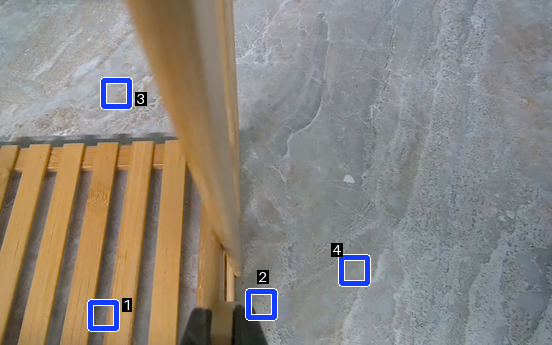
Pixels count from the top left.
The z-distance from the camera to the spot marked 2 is 24.1 centimeters.
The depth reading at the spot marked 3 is 28.0 centimeters.
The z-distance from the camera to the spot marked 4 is 25.8 centimeters.
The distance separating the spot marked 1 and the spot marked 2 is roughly 11.5 centimeters.
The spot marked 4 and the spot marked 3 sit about 25.5 centimeters from each other.
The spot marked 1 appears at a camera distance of 21.4 centimeters.
